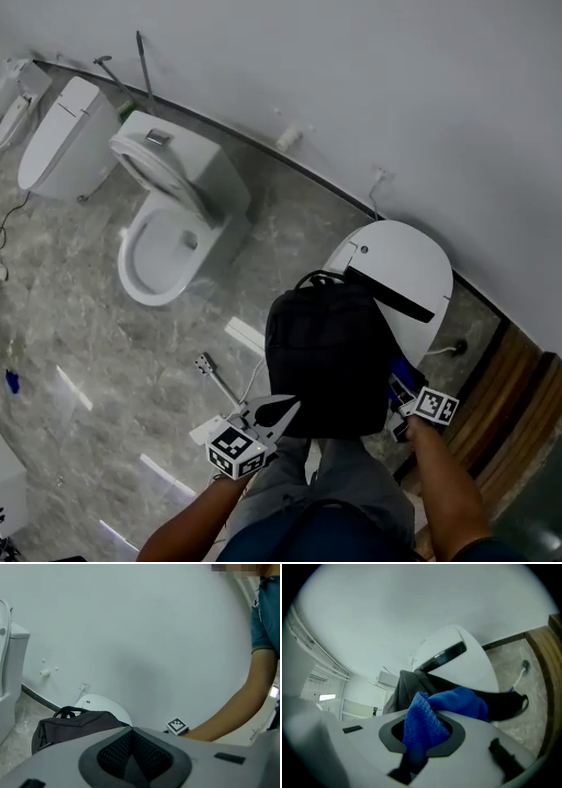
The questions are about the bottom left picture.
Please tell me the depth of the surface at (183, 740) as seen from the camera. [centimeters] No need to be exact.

~7 centimeters.

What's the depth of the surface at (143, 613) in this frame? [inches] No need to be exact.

~25 inches.

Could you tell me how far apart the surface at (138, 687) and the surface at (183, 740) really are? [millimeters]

~724 millimeters.

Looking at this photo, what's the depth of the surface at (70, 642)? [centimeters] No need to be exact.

~56 centimeters.

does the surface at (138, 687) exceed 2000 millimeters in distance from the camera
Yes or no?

No.

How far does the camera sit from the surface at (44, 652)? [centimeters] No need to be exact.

~51 centimeters.

